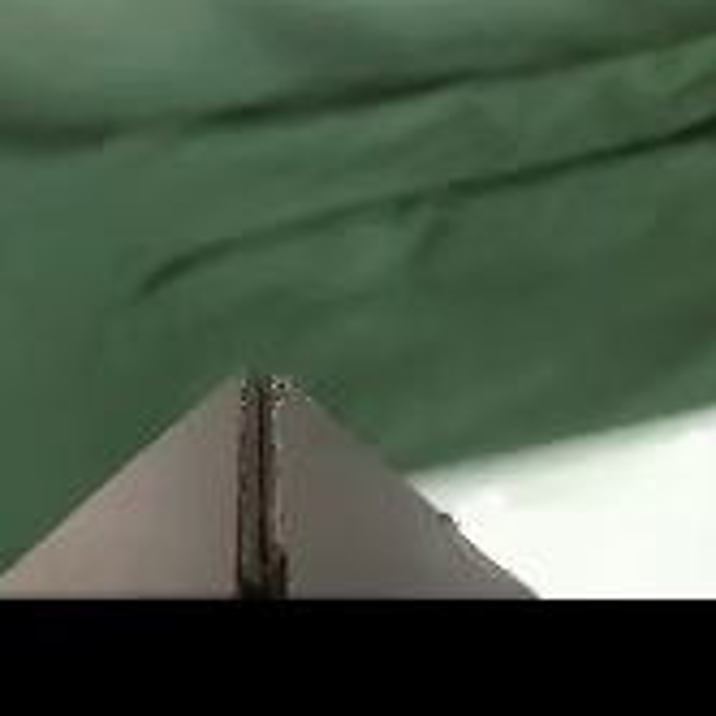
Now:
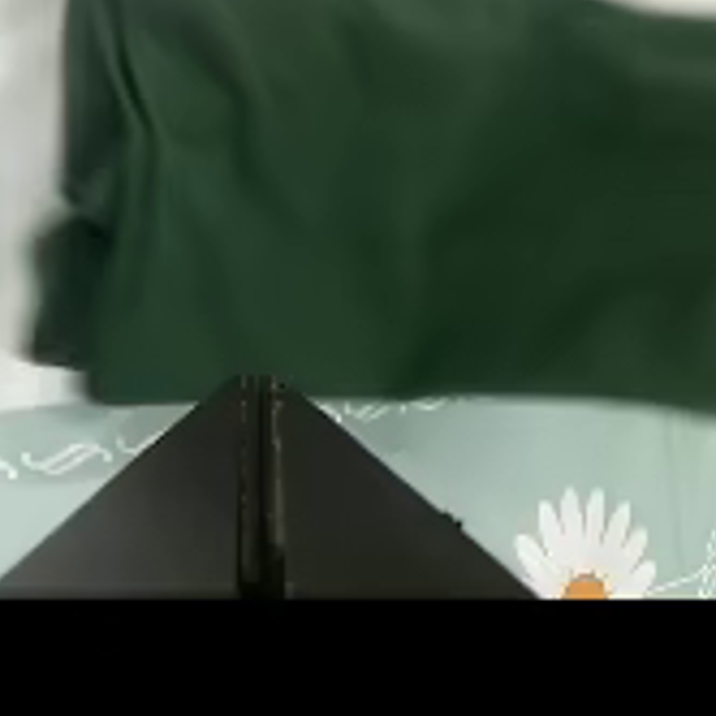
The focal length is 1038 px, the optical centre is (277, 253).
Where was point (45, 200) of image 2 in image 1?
out of view
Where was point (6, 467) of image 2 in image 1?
out of view
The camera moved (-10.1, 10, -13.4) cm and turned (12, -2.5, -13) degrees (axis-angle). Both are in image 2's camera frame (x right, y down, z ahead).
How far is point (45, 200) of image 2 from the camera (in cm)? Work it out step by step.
In image 1: out of view, so can't triangulate
Depth ≈ 35.7 cm
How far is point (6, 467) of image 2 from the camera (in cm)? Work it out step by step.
In image 1: out of view, so can't triangulate
Depth ≈ 34.2 cm
